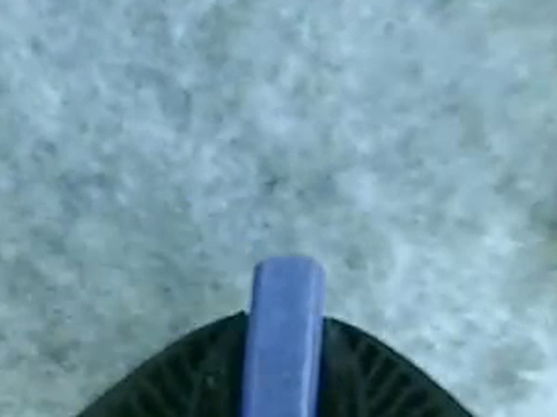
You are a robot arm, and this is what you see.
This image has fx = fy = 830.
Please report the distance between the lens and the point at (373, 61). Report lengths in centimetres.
10.4 centimeters
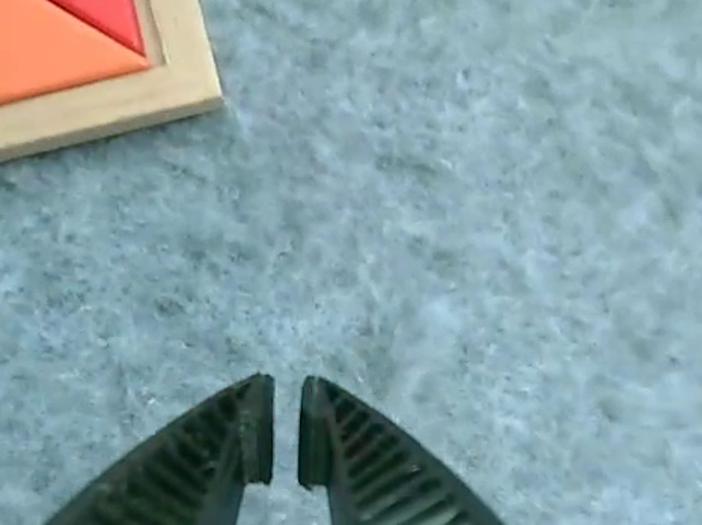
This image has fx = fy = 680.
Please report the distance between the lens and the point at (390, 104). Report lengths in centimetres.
15.8 centimeters
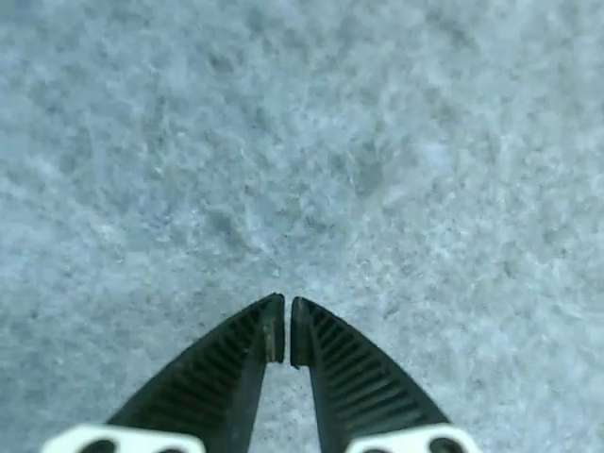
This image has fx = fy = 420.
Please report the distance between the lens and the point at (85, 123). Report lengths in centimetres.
10.7 centimeters
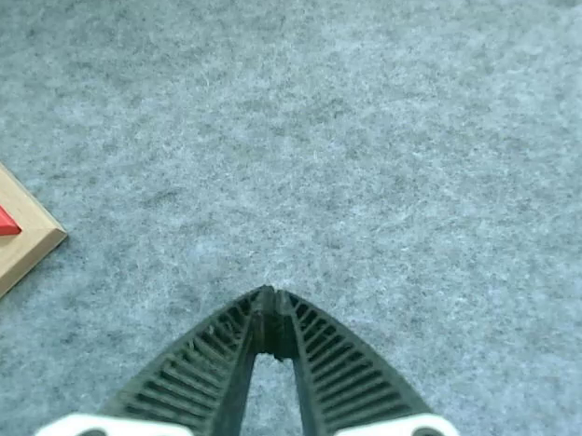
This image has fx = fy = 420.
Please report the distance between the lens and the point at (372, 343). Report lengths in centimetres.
14.7 centimeters
